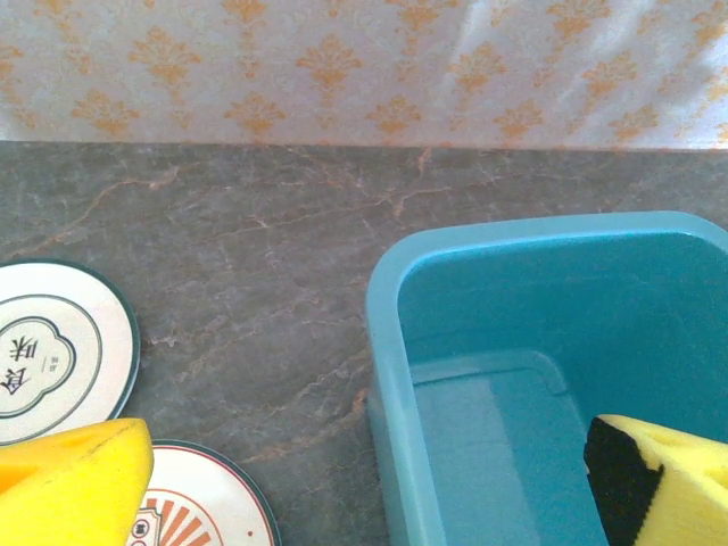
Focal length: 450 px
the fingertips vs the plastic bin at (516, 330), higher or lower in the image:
lower
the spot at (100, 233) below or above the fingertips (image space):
above
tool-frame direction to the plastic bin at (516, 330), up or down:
down
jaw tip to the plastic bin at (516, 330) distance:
29.9 centimeters
